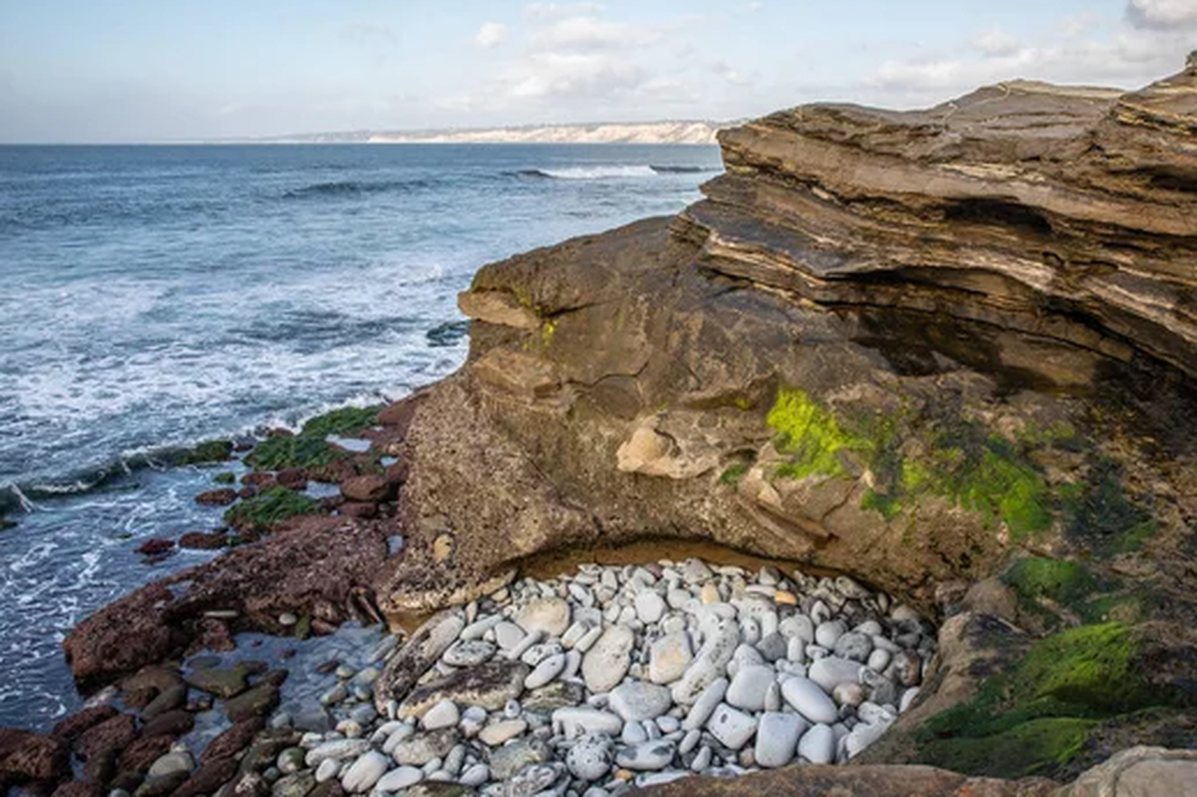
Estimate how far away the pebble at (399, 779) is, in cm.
710.2
